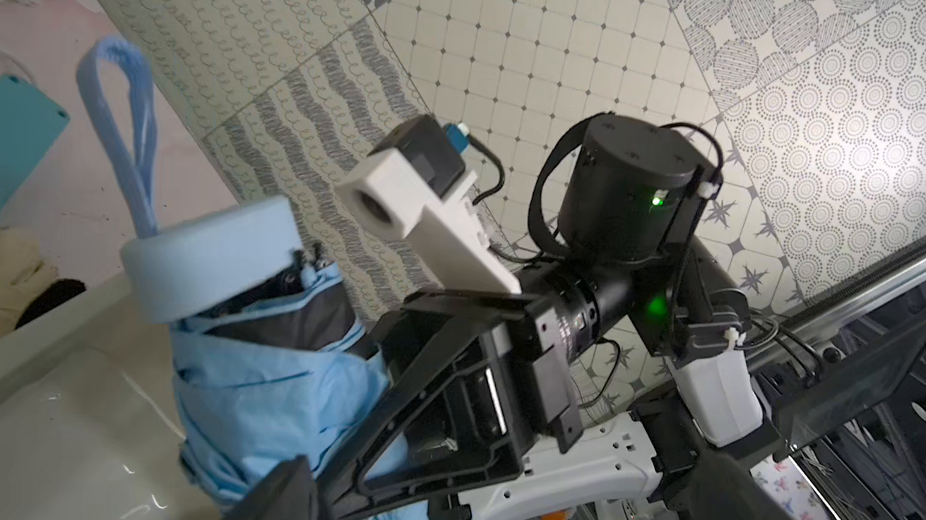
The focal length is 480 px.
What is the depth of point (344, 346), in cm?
17.8
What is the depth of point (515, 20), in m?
0.631
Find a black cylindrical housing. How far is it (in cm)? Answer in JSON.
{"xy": [638, 161], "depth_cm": 23.2}
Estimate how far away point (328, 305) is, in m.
0.175
